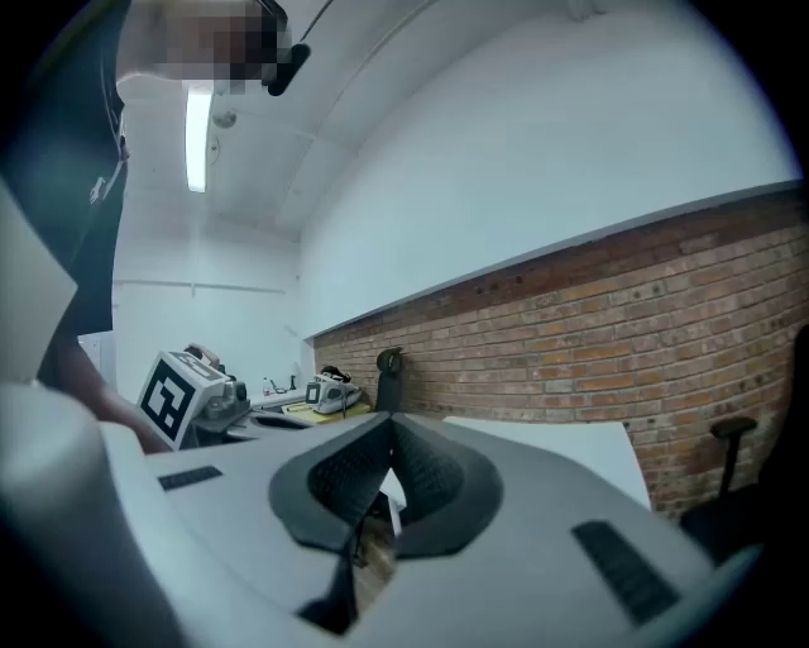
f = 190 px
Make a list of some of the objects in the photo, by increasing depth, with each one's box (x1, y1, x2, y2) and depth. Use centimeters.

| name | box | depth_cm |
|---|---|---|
| black office chair | [375, 347, 403, 413] | 107.2 |
| yellow mat | [282, 402, 372, 424] | 121.3 |

